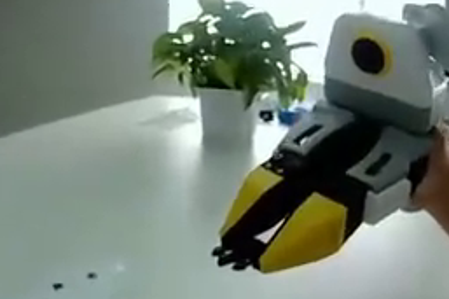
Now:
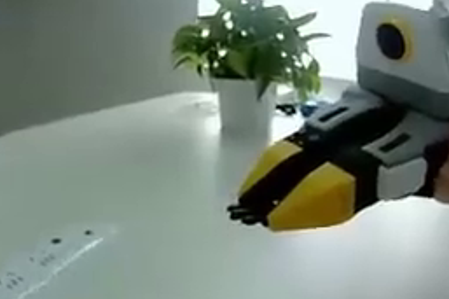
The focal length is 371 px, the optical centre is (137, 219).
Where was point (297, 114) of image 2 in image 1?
[275, 121]
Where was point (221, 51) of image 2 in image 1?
[204, 59]
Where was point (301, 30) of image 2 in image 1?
[288, 39]
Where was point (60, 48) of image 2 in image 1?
[28, 50]
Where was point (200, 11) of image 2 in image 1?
[174, 14]
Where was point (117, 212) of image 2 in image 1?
[116, 243]
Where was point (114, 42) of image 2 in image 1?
[83, 44]
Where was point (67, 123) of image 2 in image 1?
[41, 132]
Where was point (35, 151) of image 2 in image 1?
[12, 165]
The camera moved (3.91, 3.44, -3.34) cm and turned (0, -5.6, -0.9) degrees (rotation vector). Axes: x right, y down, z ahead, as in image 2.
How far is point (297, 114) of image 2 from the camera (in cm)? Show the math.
In image 1: (275, 121)
Lens distortion: too large to triangulate
Depth ≈ 115.4 cm
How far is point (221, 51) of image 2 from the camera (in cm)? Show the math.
In image 1: (204, 59)
Lens distortion: too large to triangulate
Depth ≈ 79.4 cm
